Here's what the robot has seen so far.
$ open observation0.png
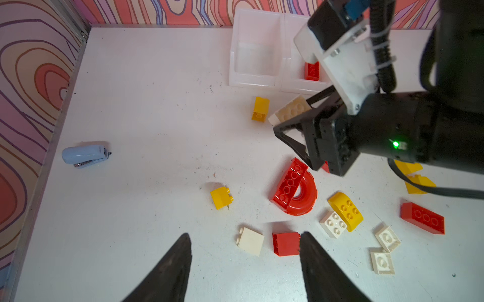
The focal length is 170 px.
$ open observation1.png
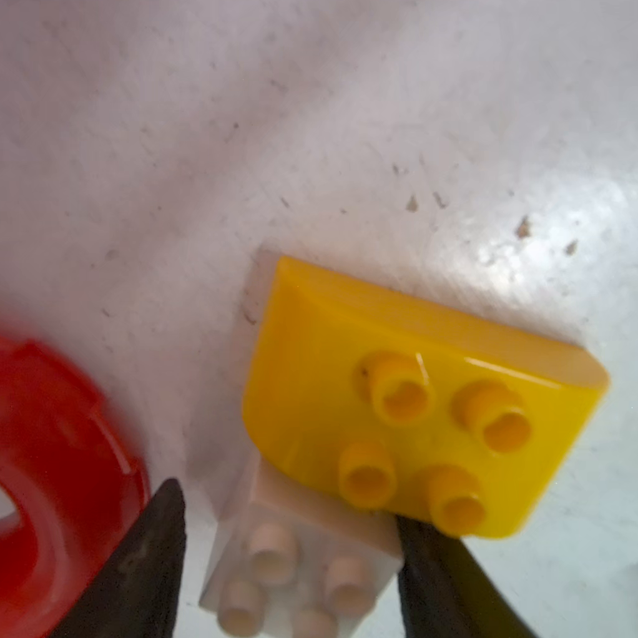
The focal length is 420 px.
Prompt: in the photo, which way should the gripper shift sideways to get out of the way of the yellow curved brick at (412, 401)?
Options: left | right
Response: left

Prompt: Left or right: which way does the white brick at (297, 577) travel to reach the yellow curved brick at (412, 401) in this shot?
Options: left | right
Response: right

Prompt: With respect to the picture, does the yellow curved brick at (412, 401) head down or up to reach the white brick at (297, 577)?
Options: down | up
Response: down

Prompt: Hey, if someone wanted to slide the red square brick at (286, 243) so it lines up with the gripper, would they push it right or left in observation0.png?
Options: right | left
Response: left

